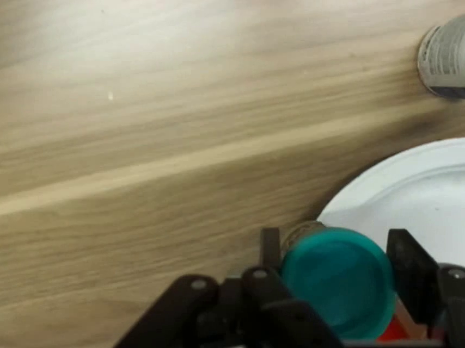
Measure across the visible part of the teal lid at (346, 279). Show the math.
Real span ≈ 4.9 cm
Opposite edges: (301, 238), (390, 320)
Span in pixels = sqrt((390 - 301)^2 + (320 - 238)^2) = 121 px
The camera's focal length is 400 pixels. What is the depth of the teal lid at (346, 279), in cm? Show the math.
Depth = focal length * real span / span in pixels = 400 * 4.9 / 121 = 16.2 cm
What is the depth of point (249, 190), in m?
0.263
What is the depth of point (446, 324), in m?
0.099
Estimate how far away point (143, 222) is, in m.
0.268
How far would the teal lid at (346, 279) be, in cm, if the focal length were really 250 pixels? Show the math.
Depth = focal length * real span / span in pixels = 250 * 4.9 / 121 = 10.1 cm
